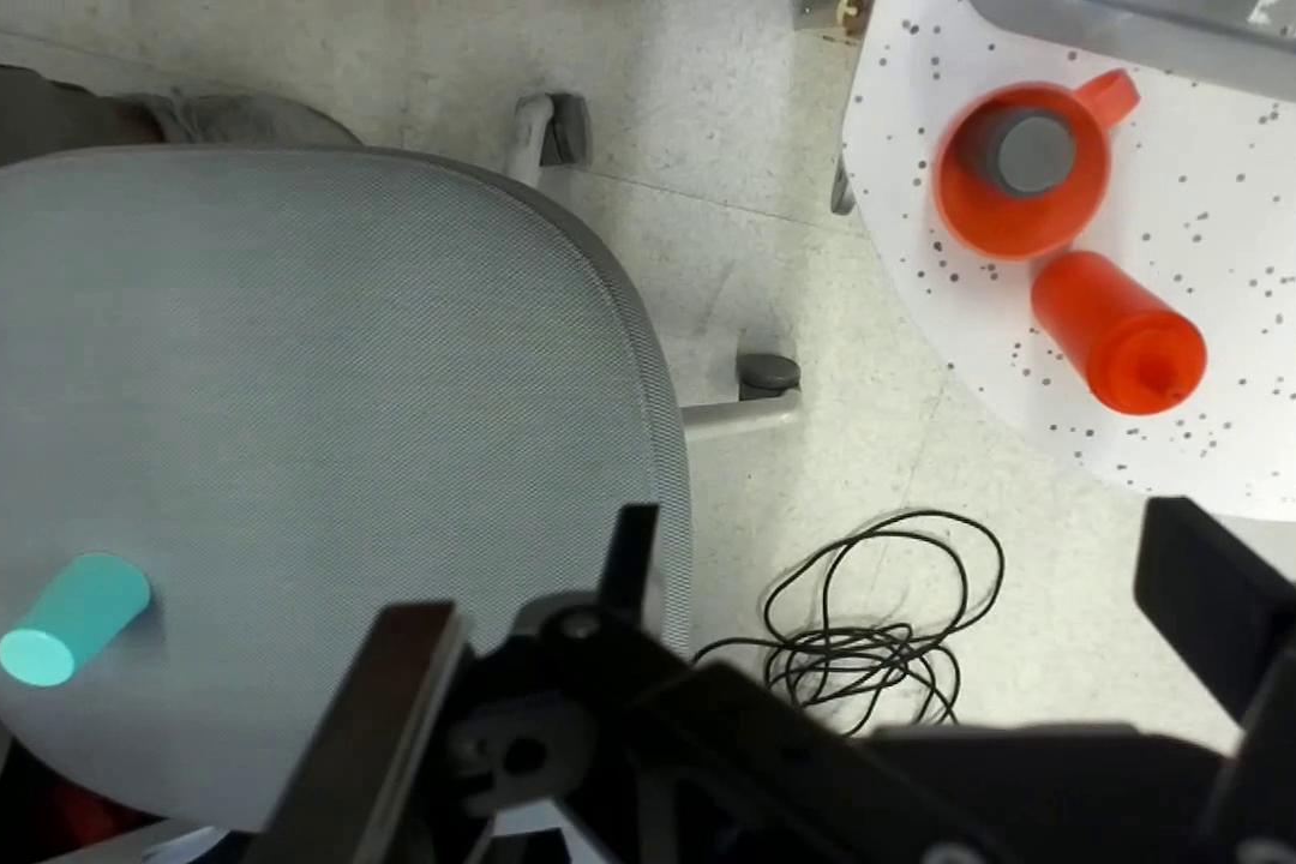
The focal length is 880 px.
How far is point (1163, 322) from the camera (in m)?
0.27
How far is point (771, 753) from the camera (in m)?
0.08
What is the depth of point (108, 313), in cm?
47.0
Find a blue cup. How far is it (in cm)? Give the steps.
Location: (97, 595)
Opposite edges: (43, 591), (101, 649)
Apparent span = √((101 - 43)² + (649 - 591)²) = 82 px
Actual span ≈ 4.5 cm
Distance from the camera = focal length × actual span / apparent span = 880 × 4.5 / 82 = 48.3 cm
